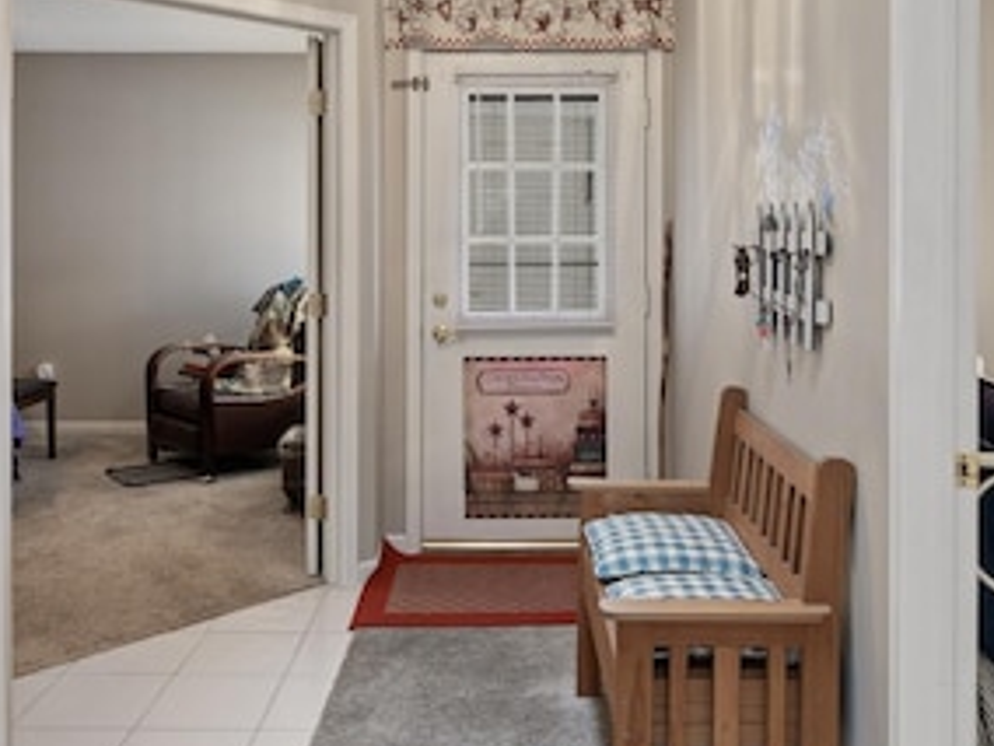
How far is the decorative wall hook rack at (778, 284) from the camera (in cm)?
248.0
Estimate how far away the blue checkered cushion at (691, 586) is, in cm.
231.1
